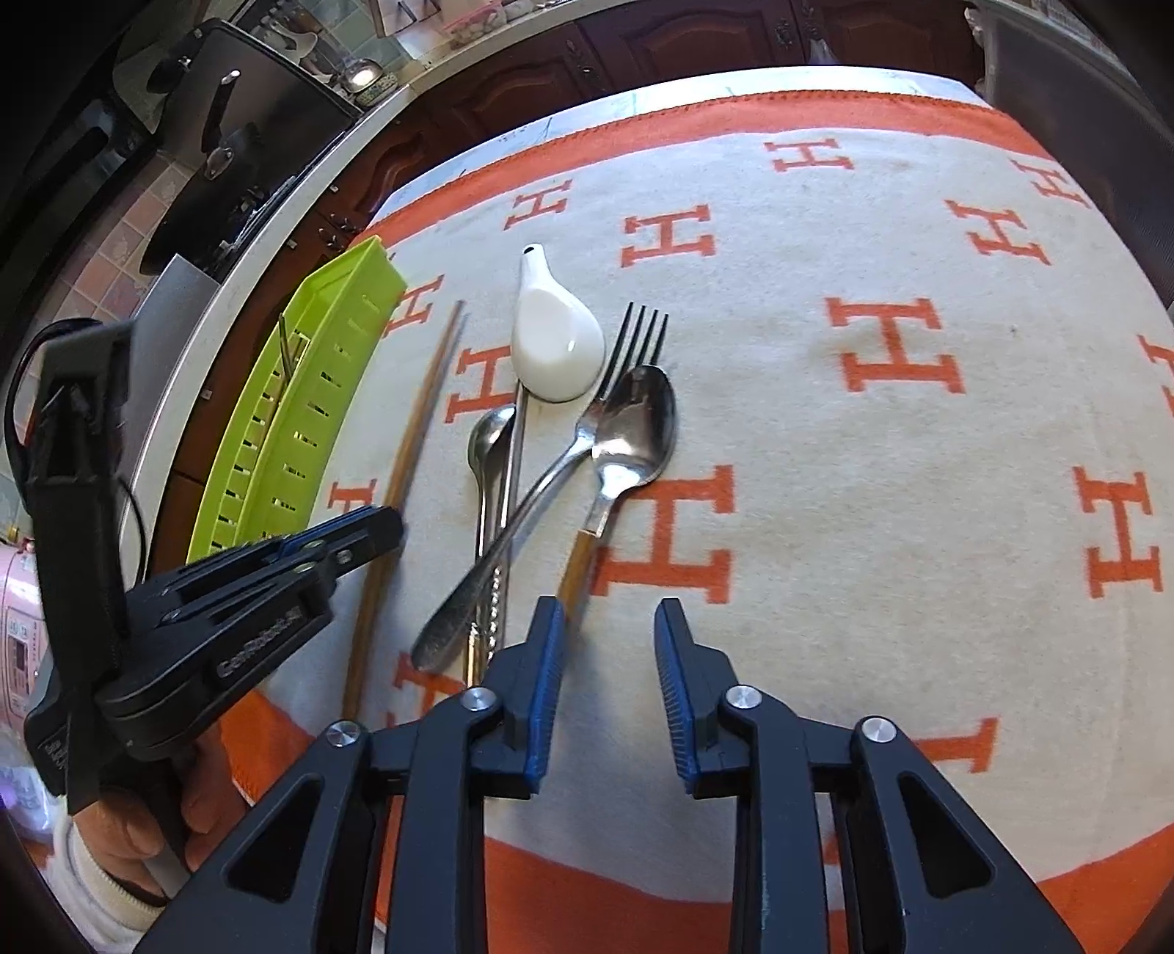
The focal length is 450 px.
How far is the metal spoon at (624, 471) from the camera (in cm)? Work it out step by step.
Real size ≈ 9.2 cm
Opposite edges: (570, 624), (660, 370)
Size in pixels = √((660 − 570)² + (624 − 370)²) = 269 px
Depth = focal length × real size ÷ size in pixels = 450 × 9.2 ÷ 269 = 15.4 cm
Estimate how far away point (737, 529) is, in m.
0.14
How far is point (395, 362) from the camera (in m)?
0.25
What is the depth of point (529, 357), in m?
0.18
